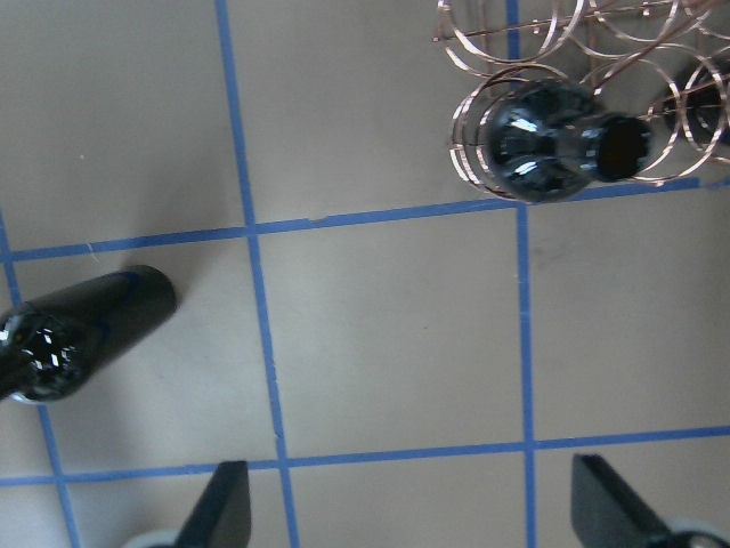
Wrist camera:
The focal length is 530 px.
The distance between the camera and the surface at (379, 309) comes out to 19in.
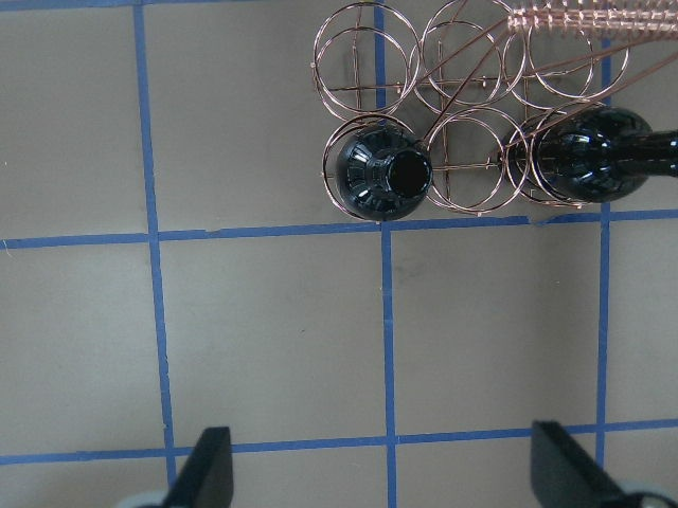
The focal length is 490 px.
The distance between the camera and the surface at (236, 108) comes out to 20in.
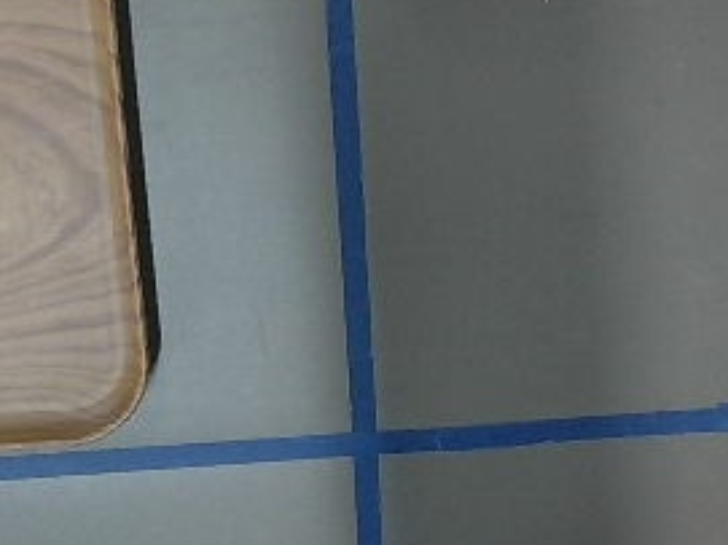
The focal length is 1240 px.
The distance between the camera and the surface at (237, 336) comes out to 19in.
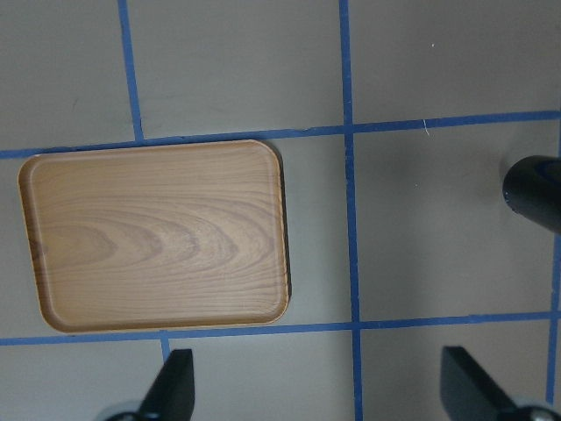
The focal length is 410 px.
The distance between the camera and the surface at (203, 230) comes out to 19in.
